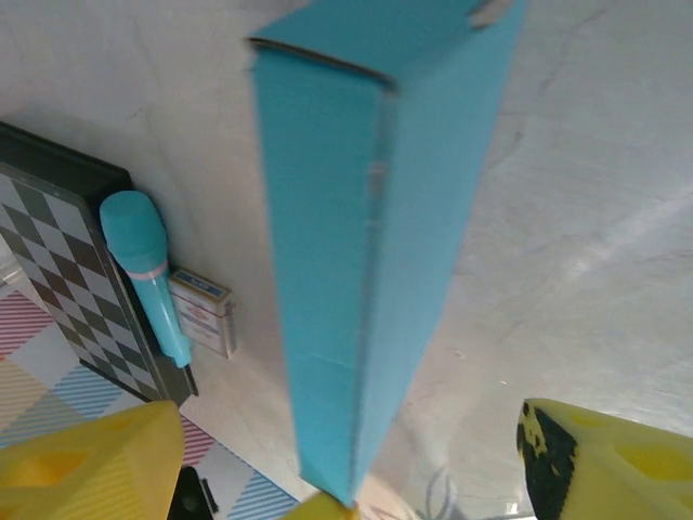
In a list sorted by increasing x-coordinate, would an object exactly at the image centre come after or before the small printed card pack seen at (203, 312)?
after
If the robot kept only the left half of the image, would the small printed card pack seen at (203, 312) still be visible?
yes
